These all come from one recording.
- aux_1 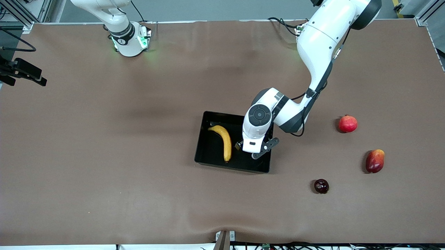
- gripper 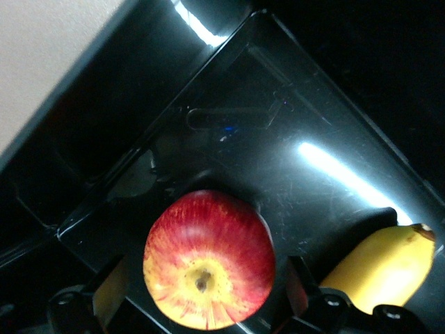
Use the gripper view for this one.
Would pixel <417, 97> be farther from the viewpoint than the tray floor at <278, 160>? No.
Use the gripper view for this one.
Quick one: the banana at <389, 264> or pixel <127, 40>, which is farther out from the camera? banana at <389, 264>
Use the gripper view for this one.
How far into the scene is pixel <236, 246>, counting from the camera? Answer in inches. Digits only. 5.1
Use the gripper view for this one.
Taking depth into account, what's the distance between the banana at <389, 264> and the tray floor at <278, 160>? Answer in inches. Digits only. 3.6
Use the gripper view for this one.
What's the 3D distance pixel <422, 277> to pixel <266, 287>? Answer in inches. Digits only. 4.0
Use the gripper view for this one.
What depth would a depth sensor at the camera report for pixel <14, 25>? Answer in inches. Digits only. 7.0
